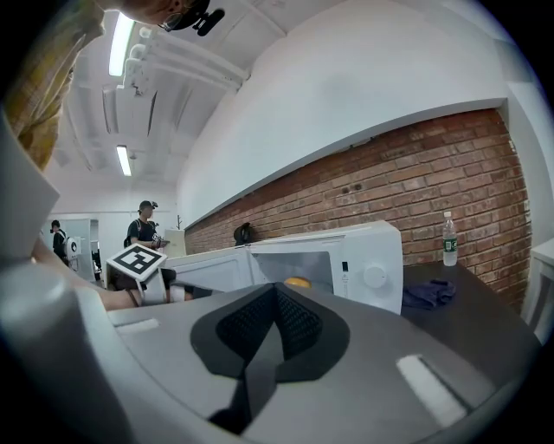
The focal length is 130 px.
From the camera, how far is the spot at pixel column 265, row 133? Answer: 900 millimeters
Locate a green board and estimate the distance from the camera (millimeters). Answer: not in frame
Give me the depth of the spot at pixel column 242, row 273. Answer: 424 millimeters
